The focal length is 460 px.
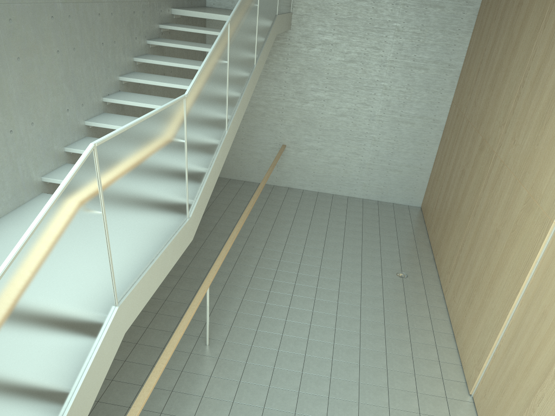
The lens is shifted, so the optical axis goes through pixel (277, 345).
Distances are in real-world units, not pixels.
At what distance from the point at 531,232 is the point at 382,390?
212 centimetres

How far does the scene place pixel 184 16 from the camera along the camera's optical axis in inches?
289

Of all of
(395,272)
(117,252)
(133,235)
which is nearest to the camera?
(117,252)

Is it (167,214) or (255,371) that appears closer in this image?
(167,214)

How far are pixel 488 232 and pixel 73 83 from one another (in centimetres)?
484

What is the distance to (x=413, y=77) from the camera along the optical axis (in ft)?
27.7

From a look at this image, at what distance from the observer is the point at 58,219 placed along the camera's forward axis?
2209mm

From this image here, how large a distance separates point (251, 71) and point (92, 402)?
4.89 meters

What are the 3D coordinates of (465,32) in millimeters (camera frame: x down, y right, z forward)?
(-5396, 3240, 7921)

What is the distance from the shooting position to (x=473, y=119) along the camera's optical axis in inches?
272

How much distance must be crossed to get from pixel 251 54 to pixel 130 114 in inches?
69.5

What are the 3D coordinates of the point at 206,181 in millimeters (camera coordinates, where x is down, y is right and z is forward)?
(-1629, -702, 4570)

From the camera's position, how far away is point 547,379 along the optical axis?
141 inches

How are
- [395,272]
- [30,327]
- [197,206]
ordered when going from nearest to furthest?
[30,327]
[197,206]
[395,272]

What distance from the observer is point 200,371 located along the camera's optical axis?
5.05 m

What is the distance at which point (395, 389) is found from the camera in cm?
512

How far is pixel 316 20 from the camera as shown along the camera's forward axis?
815 centimetres

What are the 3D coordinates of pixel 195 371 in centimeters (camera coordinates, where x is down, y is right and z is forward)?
(28, -89, 504)

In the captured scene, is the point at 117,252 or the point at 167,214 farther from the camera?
the point at 167,214

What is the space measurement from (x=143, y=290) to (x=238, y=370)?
193 cm

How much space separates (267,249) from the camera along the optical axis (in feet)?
24.7

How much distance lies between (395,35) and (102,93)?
558 cm
